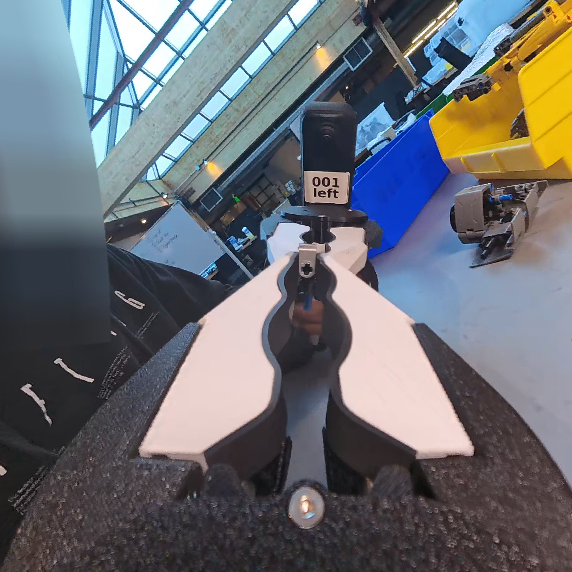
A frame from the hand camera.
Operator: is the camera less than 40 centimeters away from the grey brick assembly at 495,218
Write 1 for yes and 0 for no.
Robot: 1
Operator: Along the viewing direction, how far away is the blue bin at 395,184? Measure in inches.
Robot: 19.2 inches
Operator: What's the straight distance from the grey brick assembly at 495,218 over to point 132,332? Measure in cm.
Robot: 36.7 centimeters
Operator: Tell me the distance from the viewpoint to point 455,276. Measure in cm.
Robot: 28.5 centimeters
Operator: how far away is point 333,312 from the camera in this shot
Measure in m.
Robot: 0.102 meters
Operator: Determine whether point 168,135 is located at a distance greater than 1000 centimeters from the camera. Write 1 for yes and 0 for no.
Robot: 0
